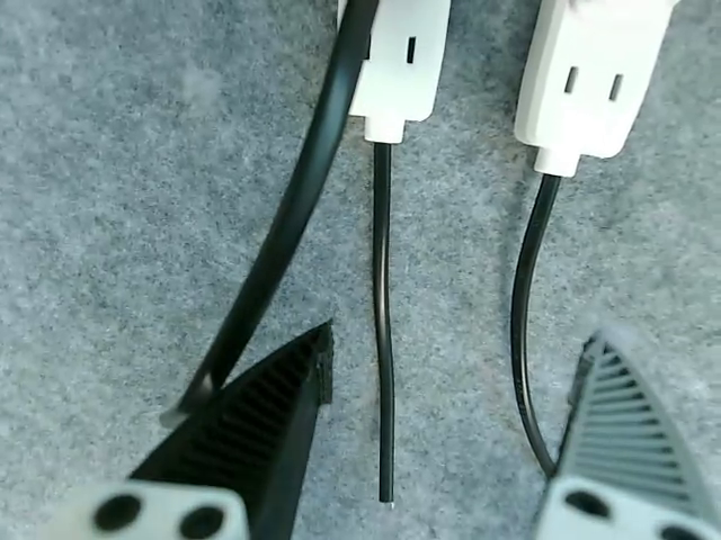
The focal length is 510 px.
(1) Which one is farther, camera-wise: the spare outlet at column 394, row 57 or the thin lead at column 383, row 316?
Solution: thin lead
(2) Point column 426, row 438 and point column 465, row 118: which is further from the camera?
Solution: point column 426, row 438
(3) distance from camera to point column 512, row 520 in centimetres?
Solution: 20.2
